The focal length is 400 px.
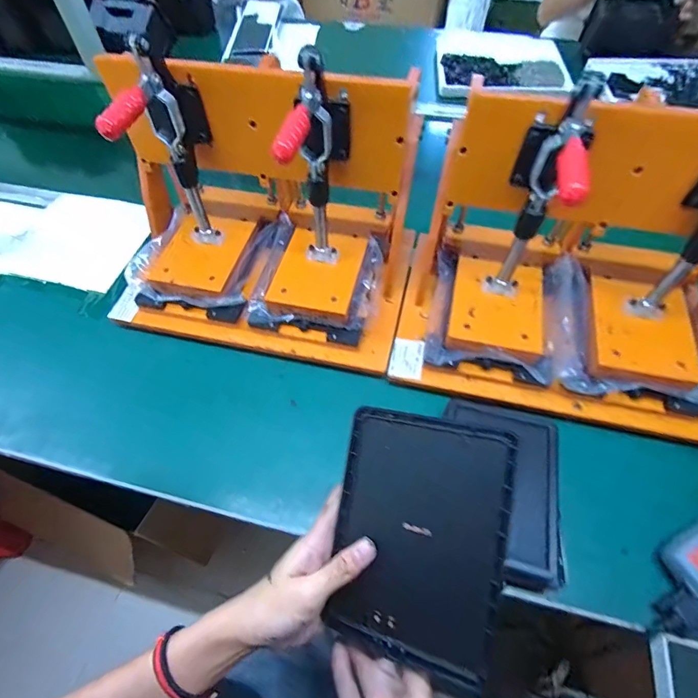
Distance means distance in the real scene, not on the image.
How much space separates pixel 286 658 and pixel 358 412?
1.058 ft

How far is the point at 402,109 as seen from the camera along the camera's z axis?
39.9cm

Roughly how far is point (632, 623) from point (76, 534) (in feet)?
4.454

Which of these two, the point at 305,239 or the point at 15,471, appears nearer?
the point at 305,239

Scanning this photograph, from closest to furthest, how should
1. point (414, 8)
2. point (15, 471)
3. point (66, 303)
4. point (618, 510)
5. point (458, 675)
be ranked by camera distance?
point (458, 675) < point (618, 510) < point (66, 303) < point (15, 471) < point (414, 8)

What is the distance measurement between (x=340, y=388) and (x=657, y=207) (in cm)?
37.3

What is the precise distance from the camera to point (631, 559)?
372mm

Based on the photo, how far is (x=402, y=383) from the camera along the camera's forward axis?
476 millimetres

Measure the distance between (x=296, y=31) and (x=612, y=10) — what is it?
2.360 feet

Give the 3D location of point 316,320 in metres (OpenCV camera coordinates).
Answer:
(-0.040, -0.033, 0.492)

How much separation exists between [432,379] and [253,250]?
0.296 m

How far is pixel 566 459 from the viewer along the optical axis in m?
0.424

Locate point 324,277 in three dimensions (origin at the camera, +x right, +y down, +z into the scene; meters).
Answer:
(-0.032, -0.089, 0.507)

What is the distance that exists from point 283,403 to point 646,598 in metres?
0.416

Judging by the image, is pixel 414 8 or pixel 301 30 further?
pixel 414 8

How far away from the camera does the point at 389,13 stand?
2023 mm

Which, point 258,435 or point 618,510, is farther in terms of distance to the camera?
point 258,435

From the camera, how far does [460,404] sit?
0.445m

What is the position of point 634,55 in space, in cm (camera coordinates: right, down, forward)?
(64.1, -65.8, 95.3)

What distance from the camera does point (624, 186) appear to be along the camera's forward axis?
0.406 metres

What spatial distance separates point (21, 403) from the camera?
47.3 centimetres

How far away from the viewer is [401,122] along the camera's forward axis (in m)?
0.408

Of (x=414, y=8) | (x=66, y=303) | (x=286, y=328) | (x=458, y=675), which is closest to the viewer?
(x=458, y=675)
